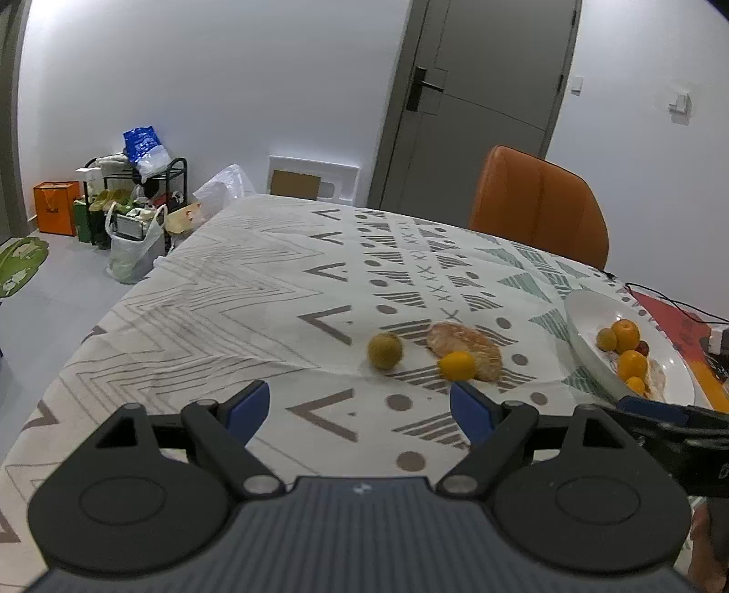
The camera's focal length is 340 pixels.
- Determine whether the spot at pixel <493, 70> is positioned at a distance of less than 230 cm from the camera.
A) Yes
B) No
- A
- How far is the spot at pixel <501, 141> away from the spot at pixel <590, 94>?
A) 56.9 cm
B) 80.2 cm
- A
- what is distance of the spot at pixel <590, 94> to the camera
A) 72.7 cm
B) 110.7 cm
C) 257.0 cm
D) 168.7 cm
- B
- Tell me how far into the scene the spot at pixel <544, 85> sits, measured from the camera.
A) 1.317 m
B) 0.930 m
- A
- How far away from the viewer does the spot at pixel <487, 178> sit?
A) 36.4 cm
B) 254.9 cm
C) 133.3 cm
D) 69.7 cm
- D
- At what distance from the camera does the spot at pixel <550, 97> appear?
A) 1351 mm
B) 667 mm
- A
